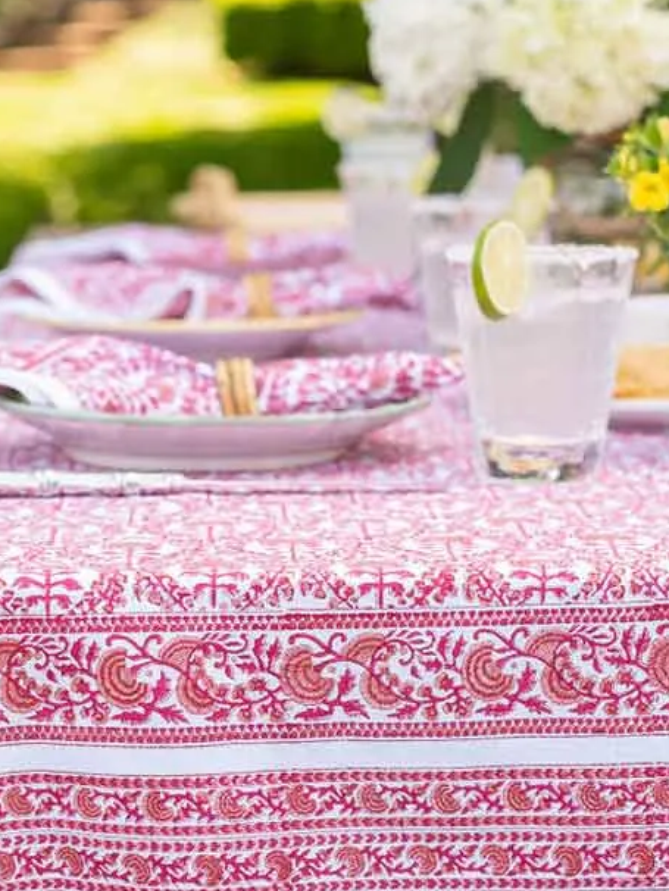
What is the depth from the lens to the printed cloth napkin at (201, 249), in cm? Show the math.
Edges: (22, 243), (348, 253)
Actual size parallel to the image plane ≈ 24.1 cm
Size in the image = sqrt((348 - 22)^2 + (253 - 243)^2) = 326 px
Focal length ≈ 3900 px
Depth = focal length * actual size / size in the image = 3900 * 24.1 / 326 = 288.3 cm
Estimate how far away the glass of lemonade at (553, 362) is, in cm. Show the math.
Edges: (544, 244), (544, 480)
Actual size parallel to the image plane ≈ 11.8 cm
Size in the image = 480 - 244 = 236 px
Depth = focal length * actual size / size in the image = 3900 * 11.8 / 236 = 195.0 cm
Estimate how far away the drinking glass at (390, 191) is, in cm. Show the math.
Edges: (391, 122), (368, 270)
Actual size parallel to the image plane ≈ 11.1 cm
Size in the image = sqrt((391 - 368)^2 + (270 - 122)^2) = 150 px
Depth = focal length * actual size / size in the image = 3900 * 11.1 / 150 = 288.6 cm
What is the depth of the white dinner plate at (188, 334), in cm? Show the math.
Edges: (17, 317), (359, 317)
Actual size parallel to the image plane ≈ 20.6 cm
Size in the image = 359 - 17 = 342 px
Depth = focal length * actual size / size in the image = 3900 * 20.6 / 342 = 234.9 cm
